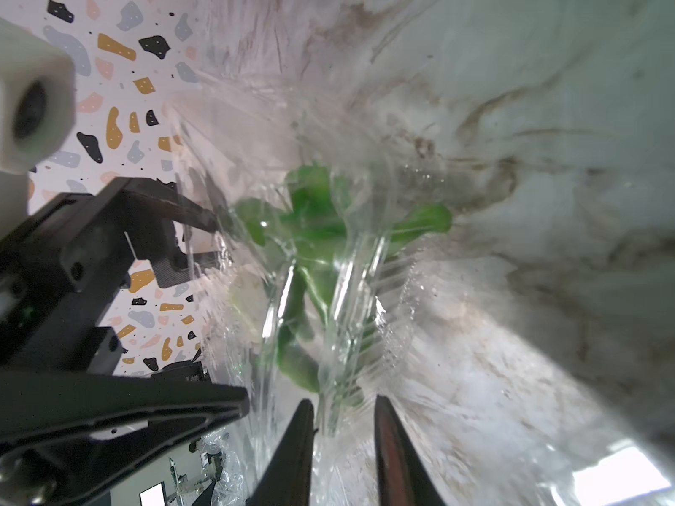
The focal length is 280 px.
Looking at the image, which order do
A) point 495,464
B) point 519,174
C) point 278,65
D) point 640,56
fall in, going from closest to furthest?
point 640,56 < point 519,174 < point 495,464 < point 278,65

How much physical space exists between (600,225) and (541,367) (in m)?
0.046

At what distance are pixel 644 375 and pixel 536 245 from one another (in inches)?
1.53

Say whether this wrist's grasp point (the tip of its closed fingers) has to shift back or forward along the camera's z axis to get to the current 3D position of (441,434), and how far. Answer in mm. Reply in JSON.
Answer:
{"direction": "forward", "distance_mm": 40}

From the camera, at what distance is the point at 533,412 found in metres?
0.096

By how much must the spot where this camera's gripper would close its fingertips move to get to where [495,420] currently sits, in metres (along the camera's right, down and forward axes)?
(0.059, 0.011, 0.014)

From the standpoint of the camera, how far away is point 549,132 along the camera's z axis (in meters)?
0.079

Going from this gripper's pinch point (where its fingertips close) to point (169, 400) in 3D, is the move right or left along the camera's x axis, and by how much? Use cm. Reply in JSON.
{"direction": "left", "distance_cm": 5.6}

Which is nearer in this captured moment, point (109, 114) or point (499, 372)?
point (499, 372)

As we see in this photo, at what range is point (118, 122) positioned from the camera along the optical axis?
19.91 inches

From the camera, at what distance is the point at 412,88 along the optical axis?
116 mm

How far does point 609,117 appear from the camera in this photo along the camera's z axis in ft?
0.224

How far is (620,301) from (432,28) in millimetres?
103

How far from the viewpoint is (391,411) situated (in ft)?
0.278

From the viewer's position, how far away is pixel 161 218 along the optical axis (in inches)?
6.28

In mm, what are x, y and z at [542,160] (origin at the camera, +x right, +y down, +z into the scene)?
(60, -26, 82)

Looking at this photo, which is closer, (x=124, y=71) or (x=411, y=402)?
(x=411, y=402)

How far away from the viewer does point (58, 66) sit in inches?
3.65

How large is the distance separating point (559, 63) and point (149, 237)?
0.639 ft

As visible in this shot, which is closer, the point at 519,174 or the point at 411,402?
the point at 519,174

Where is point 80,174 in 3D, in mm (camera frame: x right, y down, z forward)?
(-453, -129, 509)

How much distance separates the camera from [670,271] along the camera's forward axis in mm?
64

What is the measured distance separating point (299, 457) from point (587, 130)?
10.7cm

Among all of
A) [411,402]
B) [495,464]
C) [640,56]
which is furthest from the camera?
[411,402]

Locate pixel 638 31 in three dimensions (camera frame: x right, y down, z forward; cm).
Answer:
(6.8, -4.7, 6.2)

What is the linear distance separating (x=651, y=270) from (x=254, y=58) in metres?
0.294

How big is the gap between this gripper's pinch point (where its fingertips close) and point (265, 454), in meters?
0.089
